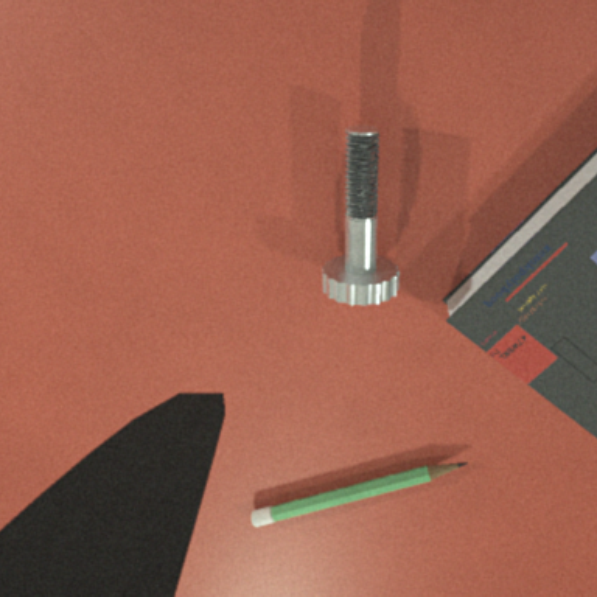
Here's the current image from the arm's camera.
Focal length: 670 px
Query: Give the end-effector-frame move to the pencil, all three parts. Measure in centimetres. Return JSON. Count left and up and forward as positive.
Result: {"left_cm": 3.4, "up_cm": -22.8, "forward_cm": 21.4}
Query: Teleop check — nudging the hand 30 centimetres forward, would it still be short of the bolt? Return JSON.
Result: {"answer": false}
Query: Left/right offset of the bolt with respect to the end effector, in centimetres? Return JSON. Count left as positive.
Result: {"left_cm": 2.3}
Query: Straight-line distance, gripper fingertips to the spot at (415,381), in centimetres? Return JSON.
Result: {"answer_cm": 27.0}
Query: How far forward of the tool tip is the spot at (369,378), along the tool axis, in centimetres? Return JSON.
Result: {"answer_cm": 22.3}
